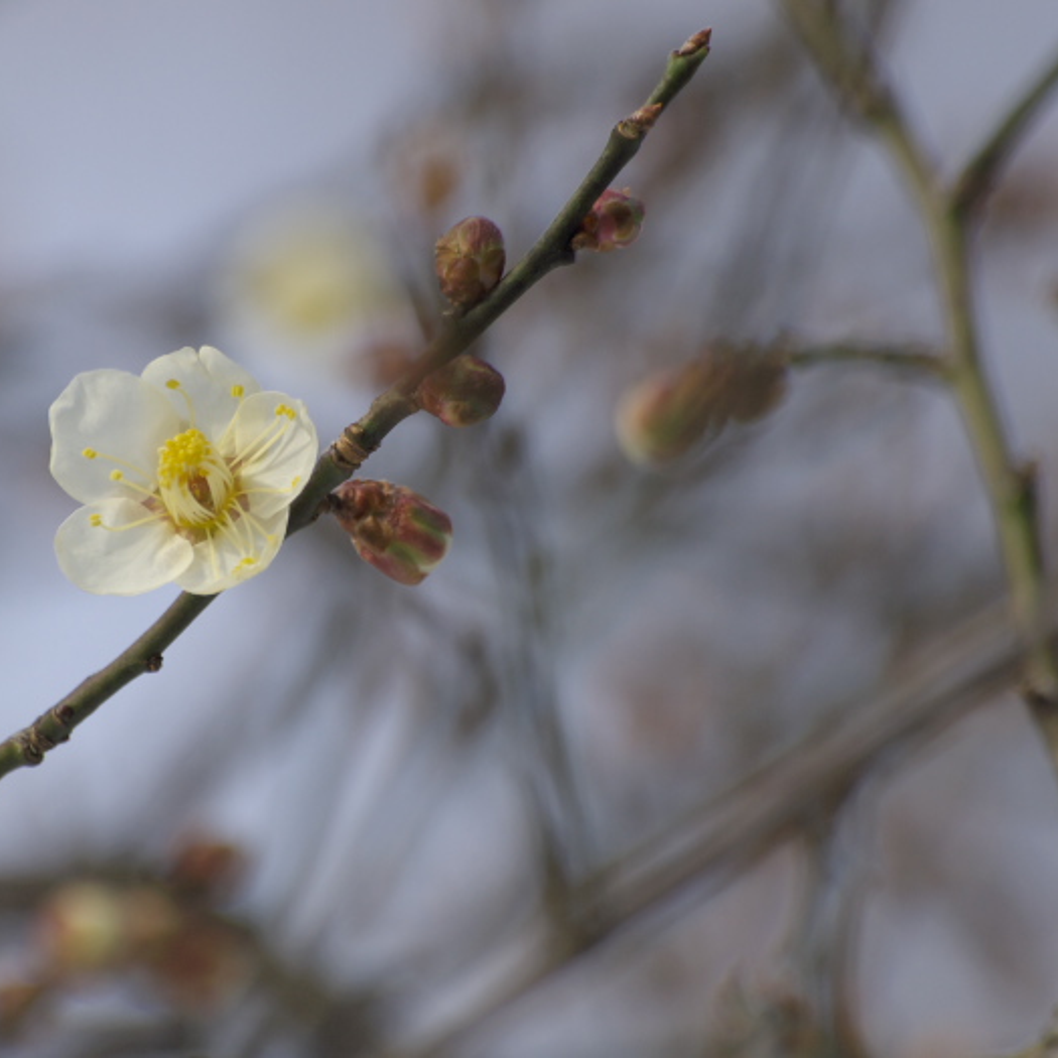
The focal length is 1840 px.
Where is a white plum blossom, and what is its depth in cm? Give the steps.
Position in the image: (176, 474)
Endpoints: (59, 529), (311, 420)
Span in the image = √((311 − 59)² + (529 − 420)²) = 275 px
Physical span ≈ 2.5 cm
Depth = focal length × physical span / span in the image = 1840 × 2.5 / 275 = 16.7 cm
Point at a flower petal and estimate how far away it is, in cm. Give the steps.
Position in the image: (119, 549)
Endpoints: (53, 543), (190, 557)
Span in the image = √((190 − 53)² + (557 − 543)²) = 138 px
Physical span ≈ 1.2 cm
Depth = focal length × physical span / span in the image = 1840 × 1.2 / 138 = 16.0 cm
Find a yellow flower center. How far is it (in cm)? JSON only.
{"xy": [194, 482], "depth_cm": 16.9}
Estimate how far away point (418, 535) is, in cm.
15.4
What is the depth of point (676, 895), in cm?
21.9
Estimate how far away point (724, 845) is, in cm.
22.0
